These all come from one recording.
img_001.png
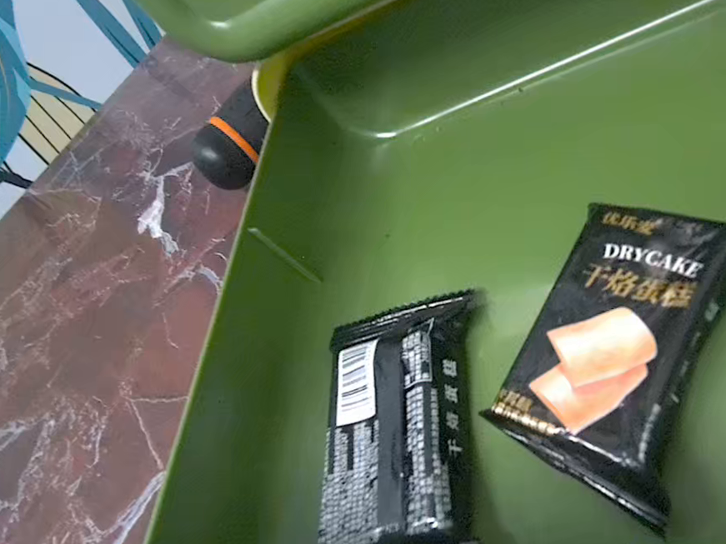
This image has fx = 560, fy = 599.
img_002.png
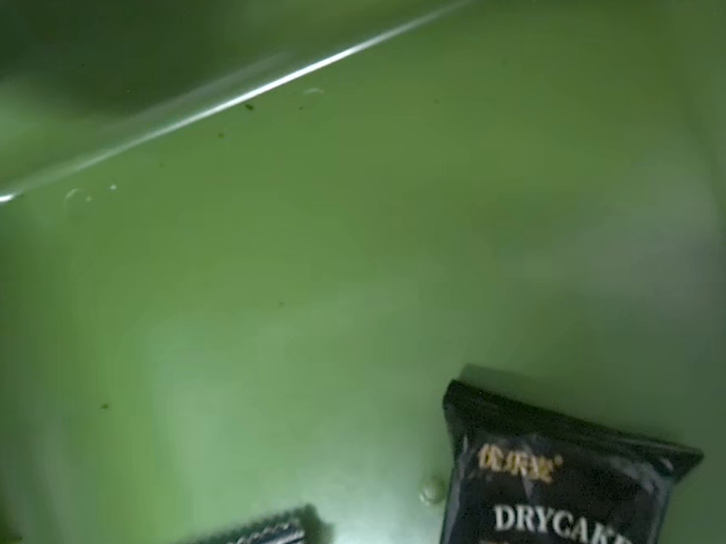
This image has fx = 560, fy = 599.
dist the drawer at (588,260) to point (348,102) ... 7 cm.
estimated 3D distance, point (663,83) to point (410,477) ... 10 cm.
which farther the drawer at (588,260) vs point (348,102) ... Point (348,102).
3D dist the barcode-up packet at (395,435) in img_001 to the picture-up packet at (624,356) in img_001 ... 7 cm.
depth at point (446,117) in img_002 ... 13 cm.
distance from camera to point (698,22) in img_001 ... 18 cm.
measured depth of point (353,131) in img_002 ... 14 cm.
